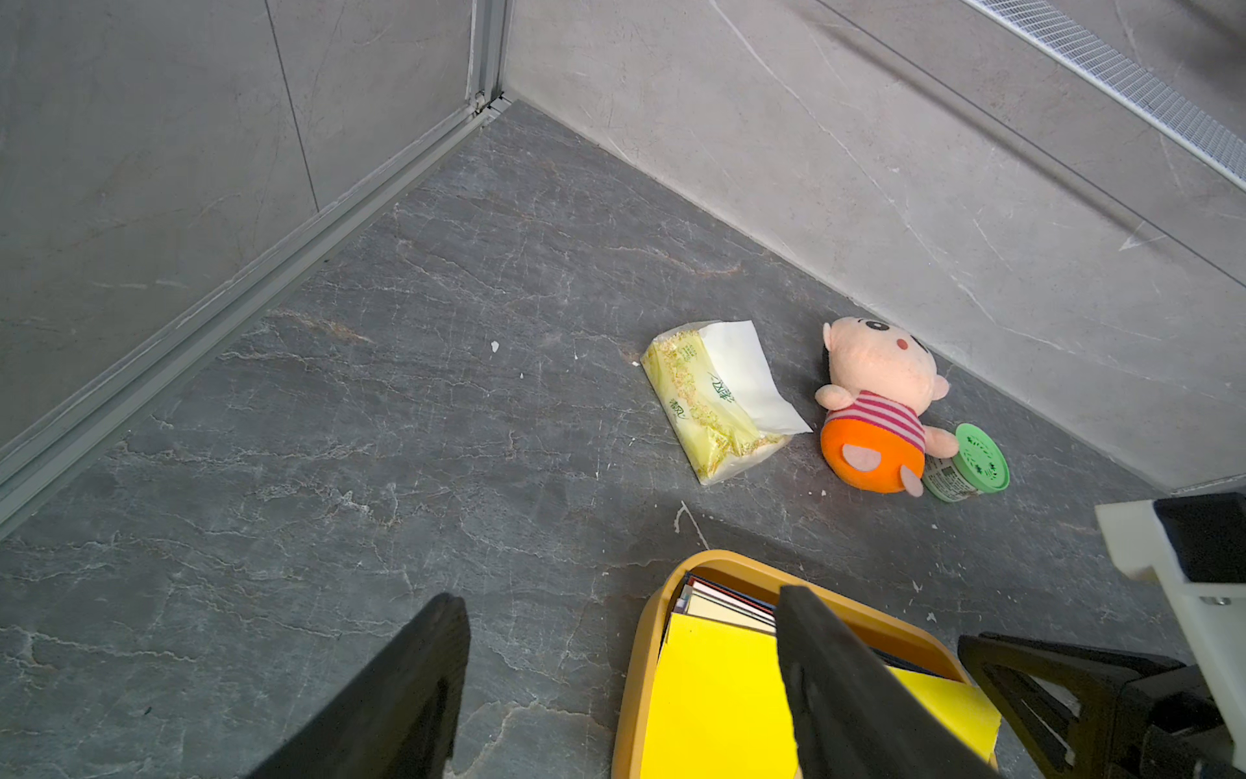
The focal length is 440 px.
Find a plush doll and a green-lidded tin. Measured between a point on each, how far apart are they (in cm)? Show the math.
Plush doll: pixel (884, 385), depth ≈ 41.7 cm
Green-lidded tin: pixel (962, 477), depth ≈ 44.0 cm
Offset in the image plane ≈ 12.7 cm
Depth offset = 44.0 - 41.7 = 2.3 cm
Total distance = √(offset in the image plane² + depth offset²) = √(12.7² + 2.3²) = 12.9 cm
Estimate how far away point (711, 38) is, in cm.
47.3
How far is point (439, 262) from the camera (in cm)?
39.8
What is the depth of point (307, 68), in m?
0.35
